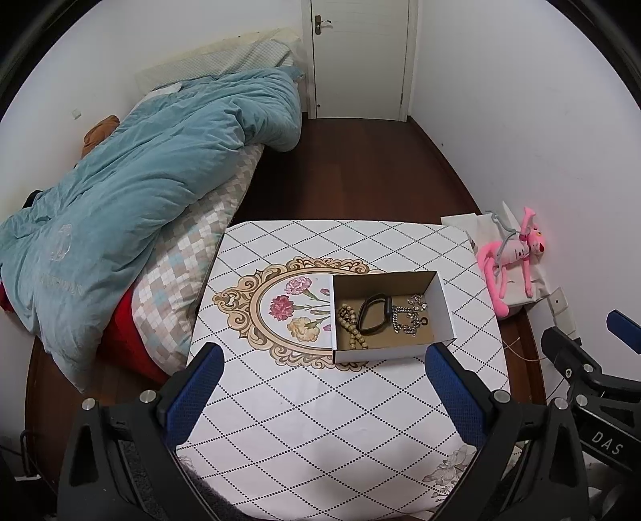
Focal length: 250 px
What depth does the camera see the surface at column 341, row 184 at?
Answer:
1.343 m
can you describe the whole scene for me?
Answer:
a table with a white diamond-patterned cloth stands in a narrow bedroom, and on it is an open box with a beaded strand, a black band and a silver chain. an unmade bed with a blue duvet is on the left, and a pink plush toy sits by the wall on the right. there's dark wood flooring and a white door at the back, with black and blue gripper parts in the foreground.
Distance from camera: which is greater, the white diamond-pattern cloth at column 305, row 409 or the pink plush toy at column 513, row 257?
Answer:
the pink plush toy
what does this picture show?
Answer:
a bedroom with a cloth-covered table holding an open box of jewelry-like items, seen from between dark robot grippers.
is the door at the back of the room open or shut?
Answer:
shut
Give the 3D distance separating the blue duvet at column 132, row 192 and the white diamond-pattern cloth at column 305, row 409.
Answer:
0.514 m
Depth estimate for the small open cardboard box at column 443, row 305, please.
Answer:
0.347 m
